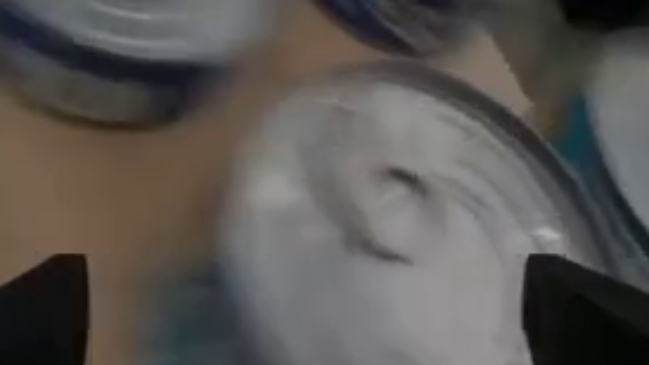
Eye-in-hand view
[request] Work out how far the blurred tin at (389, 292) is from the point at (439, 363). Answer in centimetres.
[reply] 1.3 cm.
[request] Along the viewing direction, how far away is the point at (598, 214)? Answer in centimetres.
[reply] 17.2 cm.
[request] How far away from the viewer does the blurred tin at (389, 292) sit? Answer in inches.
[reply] 5.1 in.
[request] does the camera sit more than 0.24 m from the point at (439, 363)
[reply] No.
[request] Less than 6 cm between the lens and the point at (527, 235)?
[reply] No.
